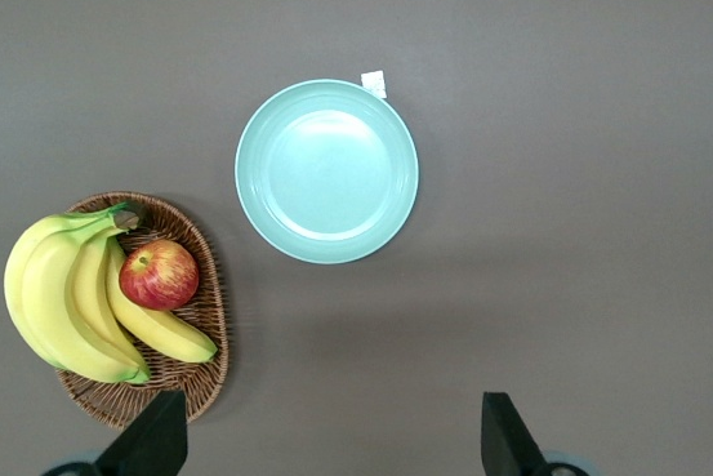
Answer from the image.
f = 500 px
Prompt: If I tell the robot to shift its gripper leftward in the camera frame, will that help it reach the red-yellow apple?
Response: Yes

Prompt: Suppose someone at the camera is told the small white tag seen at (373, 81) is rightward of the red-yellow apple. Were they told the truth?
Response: Yes

